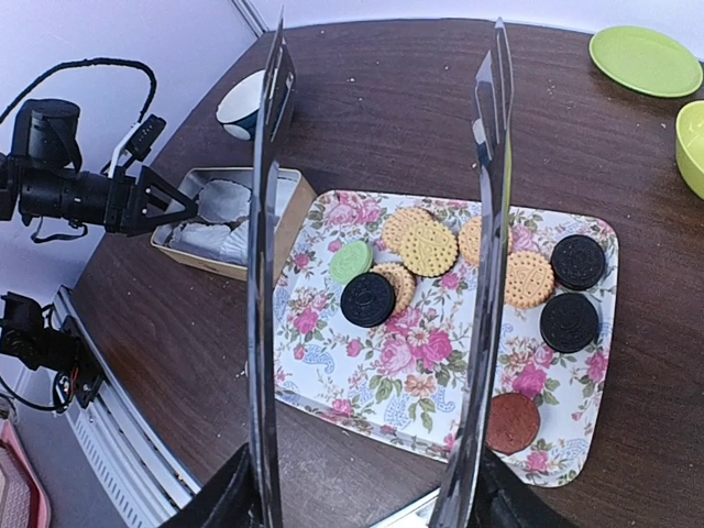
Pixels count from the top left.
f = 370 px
From which side of the photo should a sideways-moving cover start so that the black cookie at 367,301 stays visible longer than the dark red cookie at 514,418, left or right? Right.
Suppose the picture is reflected across a vertical line. Would the black cookie at 367,301 then sit to the right or left of the dark red cookie at 514,418? Right.
If a loop walks image rows from top to bottom, which of the dark red cookie at 514,418 or the black cookie at 367,301 does it hit first? The black cookie.
